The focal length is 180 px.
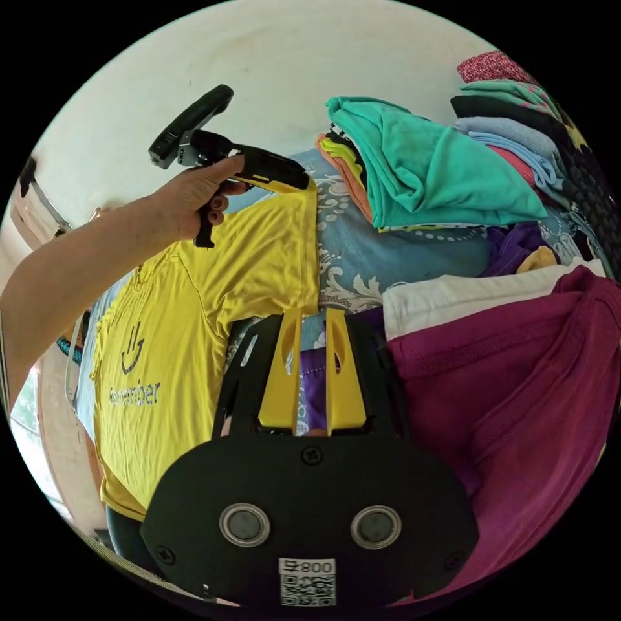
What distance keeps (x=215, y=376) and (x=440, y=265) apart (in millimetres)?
333

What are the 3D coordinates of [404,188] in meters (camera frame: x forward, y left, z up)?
(0.141, -0.091, 0.127)

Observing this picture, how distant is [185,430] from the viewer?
7.44 inches

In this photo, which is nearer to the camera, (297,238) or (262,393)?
(262,393)

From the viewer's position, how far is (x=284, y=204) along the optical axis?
0.343 meters

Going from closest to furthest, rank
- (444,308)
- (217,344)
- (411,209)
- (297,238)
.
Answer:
(444,308), (411,209), (217,344), (297,238)

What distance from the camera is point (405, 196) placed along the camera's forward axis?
130 mm

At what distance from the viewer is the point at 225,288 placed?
0.906ft

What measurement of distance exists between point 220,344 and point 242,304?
0.064 metres

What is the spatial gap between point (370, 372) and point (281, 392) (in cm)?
4.0

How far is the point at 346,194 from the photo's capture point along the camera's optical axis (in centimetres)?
30.9

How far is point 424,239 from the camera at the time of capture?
218 mm

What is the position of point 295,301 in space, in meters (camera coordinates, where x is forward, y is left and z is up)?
(0.230, 0.023, 0.019)

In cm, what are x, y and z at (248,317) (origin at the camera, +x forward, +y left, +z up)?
(24.3, 8.9, -0.1)

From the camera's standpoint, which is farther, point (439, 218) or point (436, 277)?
point (436, 277)

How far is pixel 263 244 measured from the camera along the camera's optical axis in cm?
29.8

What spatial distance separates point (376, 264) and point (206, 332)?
25.9 centimetres

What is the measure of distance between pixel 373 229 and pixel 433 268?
0.106m

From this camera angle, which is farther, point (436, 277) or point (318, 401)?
point (436, 277)

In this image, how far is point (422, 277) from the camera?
198 millimetres

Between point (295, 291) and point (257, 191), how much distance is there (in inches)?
14.73

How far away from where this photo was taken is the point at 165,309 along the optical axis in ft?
1.036

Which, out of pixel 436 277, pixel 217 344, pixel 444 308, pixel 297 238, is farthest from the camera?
pixel 297 238
